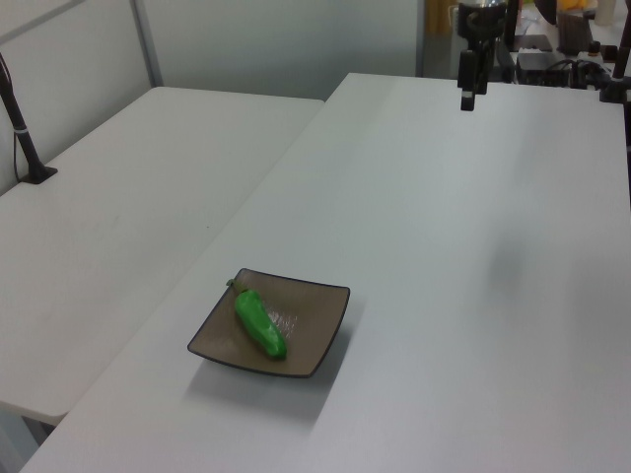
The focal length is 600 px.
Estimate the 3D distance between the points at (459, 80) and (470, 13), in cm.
10.4
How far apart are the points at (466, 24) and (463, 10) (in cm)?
2.2
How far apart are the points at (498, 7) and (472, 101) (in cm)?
15.2
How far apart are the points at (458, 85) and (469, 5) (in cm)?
12.5
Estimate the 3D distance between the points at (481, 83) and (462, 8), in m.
0.154
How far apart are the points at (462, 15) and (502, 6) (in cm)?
6.7
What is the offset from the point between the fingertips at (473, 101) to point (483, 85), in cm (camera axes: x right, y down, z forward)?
2.4, -3.4, 2.3
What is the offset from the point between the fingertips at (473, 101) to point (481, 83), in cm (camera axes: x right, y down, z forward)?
2.0, -3.7, 2.2
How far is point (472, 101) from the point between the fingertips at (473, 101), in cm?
5.3
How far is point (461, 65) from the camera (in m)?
0.975
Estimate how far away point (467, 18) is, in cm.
96.9
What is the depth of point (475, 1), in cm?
94.2
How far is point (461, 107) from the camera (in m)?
1.031
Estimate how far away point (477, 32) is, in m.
0.970
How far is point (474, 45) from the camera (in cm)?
98.2
